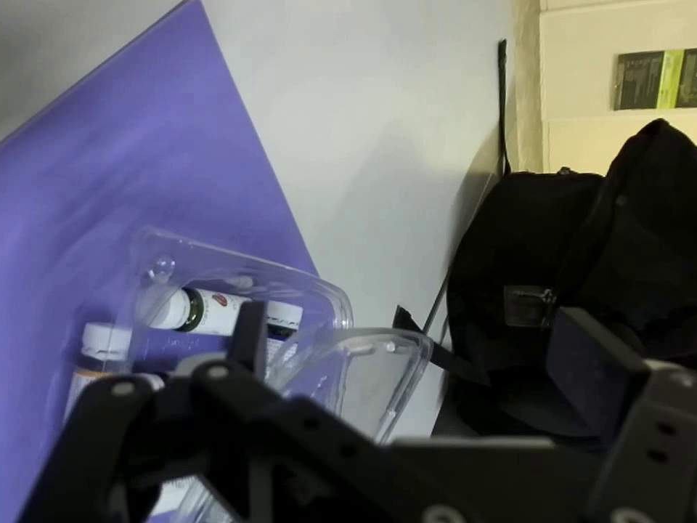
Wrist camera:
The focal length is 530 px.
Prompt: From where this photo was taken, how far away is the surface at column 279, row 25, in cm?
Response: Maybe 34.7 centimetres.

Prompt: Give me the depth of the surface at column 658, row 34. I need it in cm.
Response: Close to 447.5 centimetres.

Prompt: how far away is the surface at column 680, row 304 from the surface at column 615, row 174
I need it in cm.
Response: My estimate is 21.4 centimetres.

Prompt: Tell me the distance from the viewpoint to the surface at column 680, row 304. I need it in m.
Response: I'd say 0.618 metres.

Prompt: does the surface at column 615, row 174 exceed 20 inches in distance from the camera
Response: Yes

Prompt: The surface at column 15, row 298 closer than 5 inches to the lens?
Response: No

